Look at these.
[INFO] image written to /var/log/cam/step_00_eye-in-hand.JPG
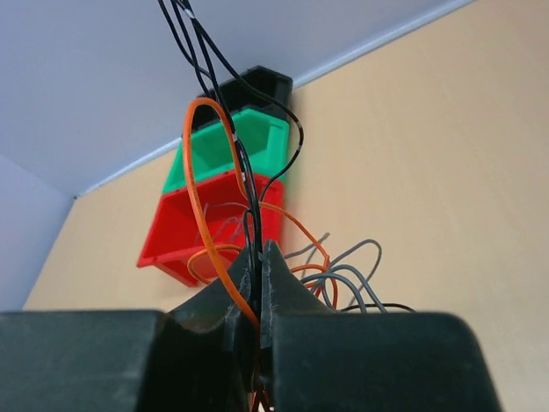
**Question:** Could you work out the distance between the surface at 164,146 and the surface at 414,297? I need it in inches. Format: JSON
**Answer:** {"estimate_in": 24.7}

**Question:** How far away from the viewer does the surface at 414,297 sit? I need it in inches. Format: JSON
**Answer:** {"estimate_in": 12.5}

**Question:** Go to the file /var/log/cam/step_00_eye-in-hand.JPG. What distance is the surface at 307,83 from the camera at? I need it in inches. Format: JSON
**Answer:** {"estimate_in": 24.5}

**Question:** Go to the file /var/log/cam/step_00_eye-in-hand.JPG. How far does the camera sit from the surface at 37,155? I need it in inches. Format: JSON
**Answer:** {"estimate_in": 34.1}

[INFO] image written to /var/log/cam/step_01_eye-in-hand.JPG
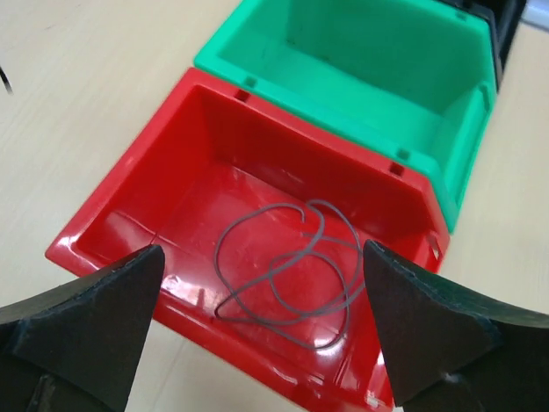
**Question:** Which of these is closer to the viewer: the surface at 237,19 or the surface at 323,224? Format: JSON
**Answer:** {"estimate": "surface at 237,19"}

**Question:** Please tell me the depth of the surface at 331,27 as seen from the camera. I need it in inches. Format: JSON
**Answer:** {"estimate_in": 10.1}

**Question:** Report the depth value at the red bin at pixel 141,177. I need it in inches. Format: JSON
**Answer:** {"estimate_in": 6.9}

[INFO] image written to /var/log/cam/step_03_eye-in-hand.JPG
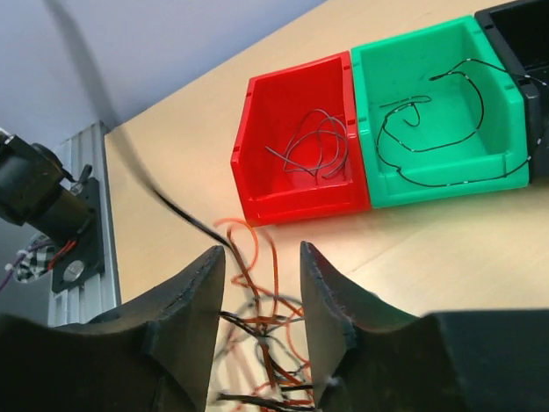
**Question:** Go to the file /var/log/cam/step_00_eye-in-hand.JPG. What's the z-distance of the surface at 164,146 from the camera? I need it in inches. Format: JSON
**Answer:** {"estimate_in": 30.4}

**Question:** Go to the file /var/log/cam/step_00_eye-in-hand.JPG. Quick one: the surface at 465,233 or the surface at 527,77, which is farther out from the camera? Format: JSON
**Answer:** {"estimate": "surface at 527,77"}

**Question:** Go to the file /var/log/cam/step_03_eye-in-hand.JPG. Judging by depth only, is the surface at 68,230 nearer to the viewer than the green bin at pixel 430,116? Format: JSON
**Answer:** {"estimate": false}

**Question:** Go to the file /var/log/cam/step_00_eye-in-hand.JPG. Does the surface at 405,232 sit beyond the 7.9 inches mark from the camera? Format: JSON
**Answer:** {"estimate": true}

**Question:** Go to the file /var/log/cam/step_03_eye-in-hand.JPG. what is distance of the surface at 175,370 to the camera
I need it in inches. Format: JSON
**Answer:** {"estimate_in": 2.9}

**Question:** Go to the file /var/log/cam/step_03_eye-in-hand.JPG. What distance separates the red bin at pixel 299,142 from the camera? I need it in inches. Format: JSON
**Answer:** {"estimate_in": 16.6}

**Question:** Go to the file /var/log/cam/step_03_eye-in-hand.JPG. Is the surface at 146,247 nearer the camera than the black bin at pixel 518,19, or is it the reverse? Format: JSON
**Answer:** {"estimate": "black bin at pixel 518,19"}

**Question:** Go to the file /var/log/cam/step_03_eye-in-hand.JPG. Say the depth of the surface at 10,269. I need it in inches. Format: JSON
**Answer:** {"estimate_in": 18.3}

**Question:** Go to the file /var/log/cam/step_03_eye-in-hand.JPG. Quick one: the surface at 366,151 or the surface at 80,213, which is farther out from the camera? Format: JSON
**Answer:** {"estimate": "surface at 80,213"}

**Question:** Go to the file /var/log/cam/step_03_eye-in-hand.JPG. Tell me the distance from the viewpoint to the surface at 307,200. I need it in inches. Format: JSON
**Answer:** {"estimate_in": 12.5}

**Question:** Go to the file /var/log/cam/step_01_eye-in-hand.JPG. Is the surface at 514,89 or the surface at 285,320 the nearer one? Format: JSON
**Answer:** {"estimate": "surface at 285,320"}

